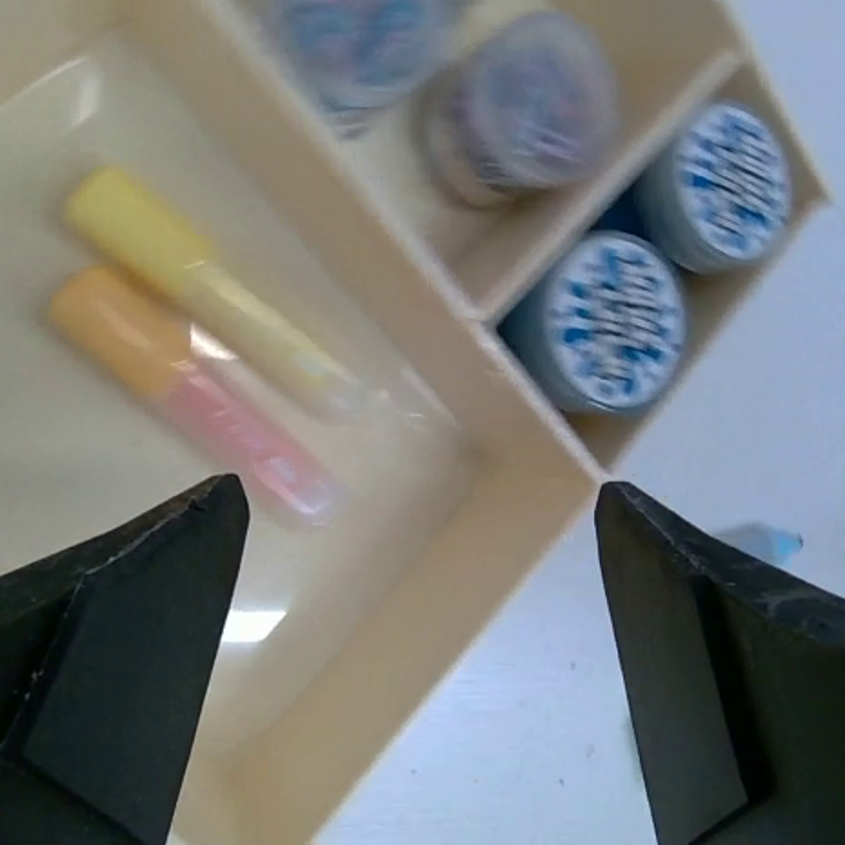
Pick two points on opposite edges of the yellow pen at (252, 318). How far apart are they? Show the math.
Actual size ≈ 12.1 cm
Edges: (78, 185), (360, 400)
Size in pixels = sqrt((360 - 78)^2 + (400 - 185)^2) = 355 px
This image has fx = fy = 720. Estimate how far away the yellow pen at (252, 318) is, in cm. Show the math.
Depth = focal length * actual size / size in pixels = 720 * 12.1 / 355 = 24.5 cm
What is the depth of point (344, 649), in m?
0.280
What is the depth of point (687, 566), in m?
0.095
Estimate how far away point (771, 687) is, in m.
0.070
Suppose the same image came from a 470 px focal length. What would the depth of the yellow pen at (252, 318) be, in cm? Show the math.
Depth = focal length * actual size / size in pixels = 470 * 12.1 / 355 = 16.0 cm
